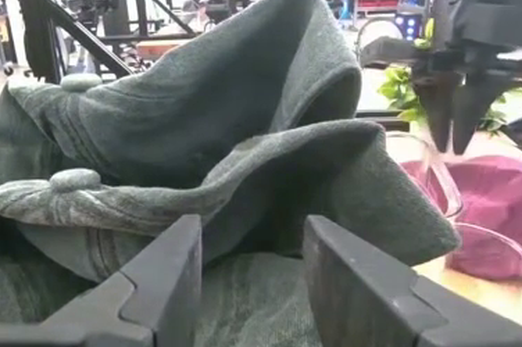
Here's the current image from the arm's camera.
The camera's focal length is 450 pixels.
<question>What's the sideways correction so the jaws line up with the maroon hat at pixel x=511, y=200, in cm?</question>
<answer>right by 26.7 centimetres</answer>
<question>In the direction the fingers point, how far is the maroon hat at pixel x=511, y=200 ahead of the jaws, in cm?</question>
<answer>about 27.9 centimetres</answer>
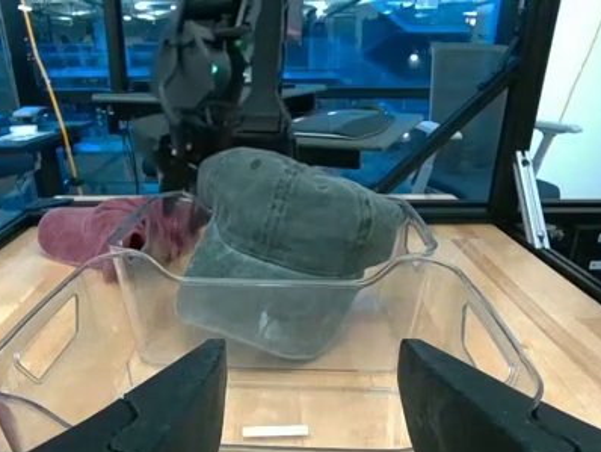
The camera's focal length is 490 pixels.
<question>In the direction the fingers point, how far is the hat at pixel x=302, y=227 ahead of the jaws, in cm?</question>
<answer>about 28.3 centimetres</answer>
